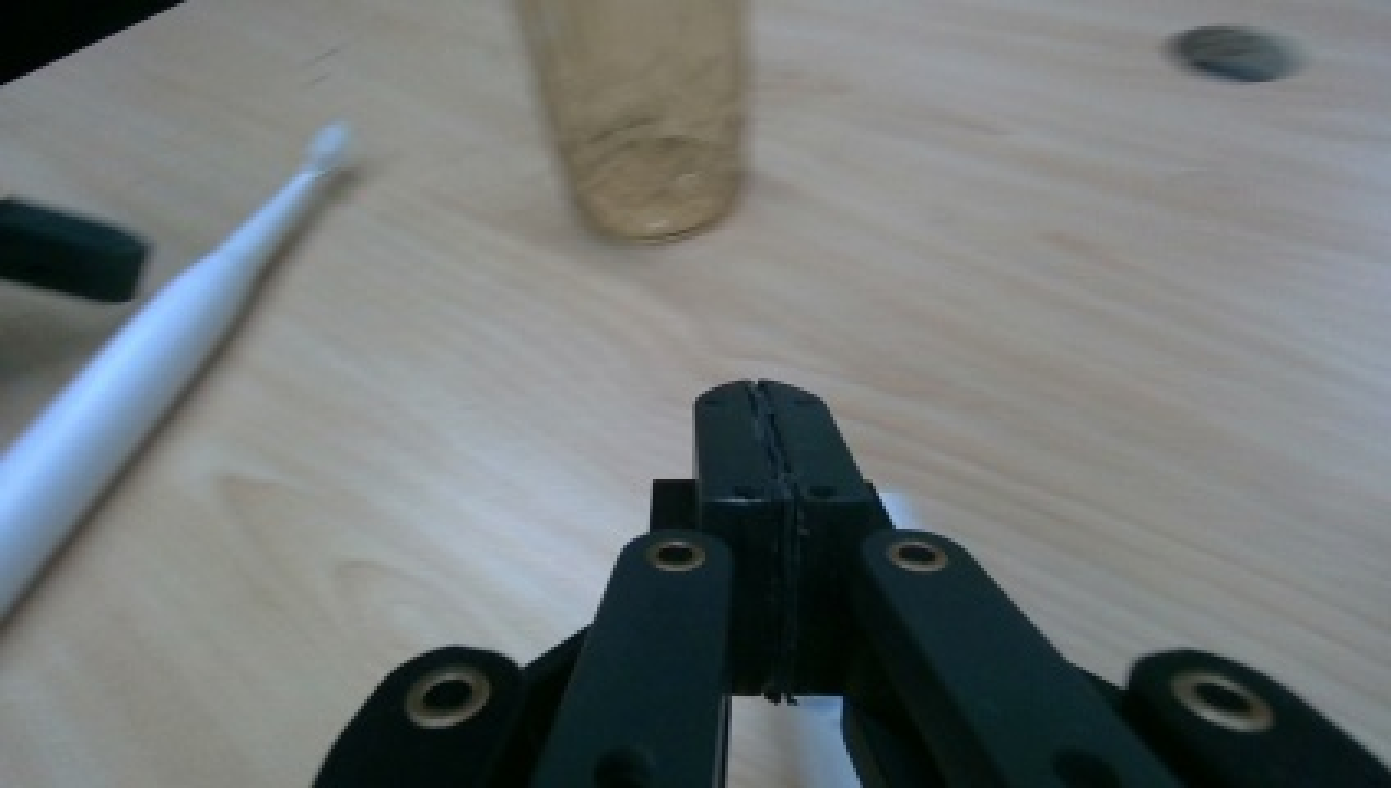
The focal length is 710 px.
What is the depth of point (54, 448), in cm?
20.4
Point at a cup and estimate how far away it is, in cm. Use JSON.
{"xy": [641, 57], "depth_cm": 21.1}
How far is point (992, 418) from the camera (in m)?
0.21
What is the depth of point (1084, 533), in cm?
18.4
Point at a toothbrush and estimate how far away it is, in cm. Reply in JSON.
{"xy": [83, 435], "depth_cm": 20.8}
